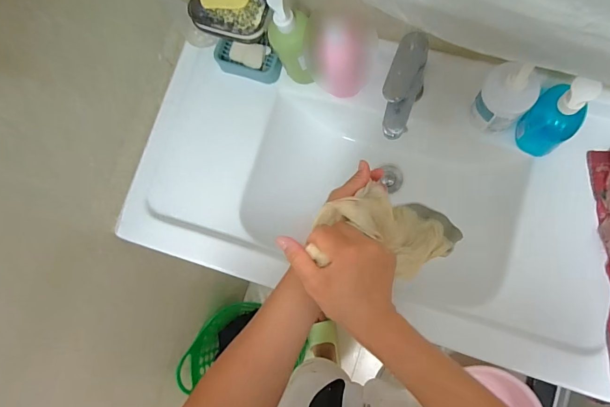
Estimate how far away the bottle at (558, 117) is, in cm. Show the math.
Endpoints: (589, 79), (525, 153)
Actual size: about 14.5 cm
Size in the image = sqrt((589 - 525)^2 + (153 - 79)^2) = 98 px
Focal length: about 360 px
Depth = focal length * actual size / size in the image = 360 * 14.5 / 98 = 53.3 cm
